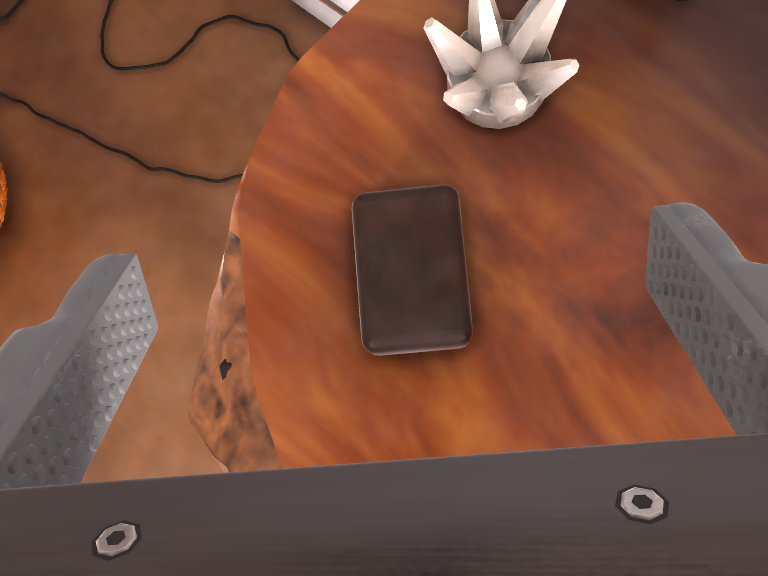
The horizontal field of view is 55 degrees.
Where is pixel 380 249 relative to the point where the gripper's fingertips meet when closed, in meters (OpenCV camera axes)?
(-0.004, -0.017, 0.233)

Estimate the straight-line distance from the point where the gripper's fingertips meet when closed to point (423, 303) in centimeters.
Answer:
22.7

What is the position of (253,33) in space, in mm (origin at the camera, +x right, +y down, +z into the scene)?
(-238, -465, 1344)

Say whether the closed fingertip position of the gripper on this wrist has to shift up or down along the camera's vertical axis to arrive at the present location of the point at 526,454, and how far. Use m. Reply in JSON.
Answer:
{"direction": "down", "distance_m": 0.021}

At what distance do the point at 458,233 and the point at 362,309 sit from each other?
6.6 cm

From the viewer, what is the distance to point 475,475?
74 millimetres

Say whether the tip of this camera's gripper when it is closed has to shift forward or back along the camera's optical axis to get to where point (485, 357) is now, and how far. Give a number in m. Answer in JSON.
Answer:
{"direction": "forward", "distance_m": 0.248}

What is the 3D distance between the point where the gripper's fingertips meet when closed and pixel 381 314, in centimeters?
22.7

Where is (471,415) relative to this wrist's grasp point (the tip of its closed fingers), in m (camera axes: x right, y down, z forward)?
(0.046, 0.075, 0.243)

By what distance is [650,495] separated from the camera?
0.07m

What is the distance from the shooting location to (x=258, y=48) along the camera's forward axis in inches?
52.67

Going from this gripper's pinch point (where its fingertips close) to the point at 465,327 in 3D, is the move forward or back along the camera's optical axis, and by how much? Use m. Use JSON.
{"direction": "forward", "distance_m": 0.223}

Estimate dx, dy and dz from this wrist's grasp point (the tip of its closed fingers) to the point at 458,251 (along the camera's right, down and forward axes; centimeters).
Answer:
(3.8, -1.5, 23.0)

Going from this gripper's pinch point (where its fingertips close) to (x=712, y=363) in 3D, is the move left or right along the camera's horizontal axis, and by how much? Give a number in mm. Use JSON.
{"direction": "right", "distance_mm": 55}

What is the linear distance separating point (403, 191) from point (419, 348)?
86 millimetres

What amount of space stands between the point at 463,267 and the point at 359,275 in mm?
56

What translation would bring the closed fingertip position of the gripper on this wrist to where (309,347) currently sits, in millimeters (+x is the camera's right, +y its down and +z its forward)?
(-45, 38, 257)

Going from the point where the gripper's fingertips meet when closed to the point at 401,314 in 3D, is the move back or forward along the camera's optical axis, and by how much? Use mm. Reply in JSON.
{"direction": "forward", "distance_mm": 226}

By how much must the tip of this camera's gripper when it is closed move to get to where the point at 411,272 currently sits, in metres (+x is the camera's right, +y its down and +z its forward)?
(0.013, -0.004, 0.229)

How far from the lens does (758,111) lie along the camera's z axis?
422 mm
